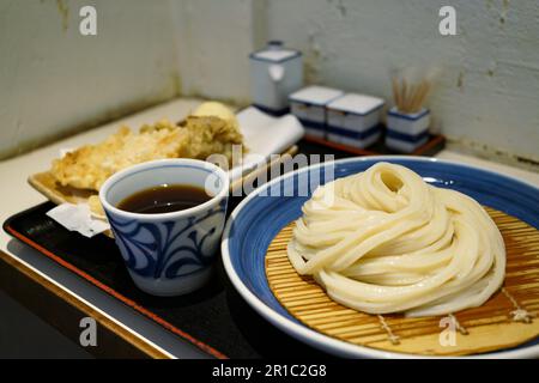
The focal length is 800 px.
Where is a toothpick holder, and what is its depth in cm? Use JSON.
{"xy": [406, 129], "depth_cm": 85.2}
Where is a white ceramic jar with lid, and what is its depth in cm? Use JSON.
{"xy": [274, 77], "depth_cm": 91.8}
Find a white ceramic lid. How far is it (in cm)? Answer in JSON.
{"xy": [356, 103], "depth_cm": 88.1}
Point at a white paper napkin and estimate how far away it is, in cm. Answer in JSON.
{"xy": [78, 219], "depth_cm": 72.5}
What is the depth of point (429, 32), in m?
0.844
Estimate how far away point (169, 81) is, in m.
1.074
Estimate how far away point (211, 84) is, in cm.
106.2
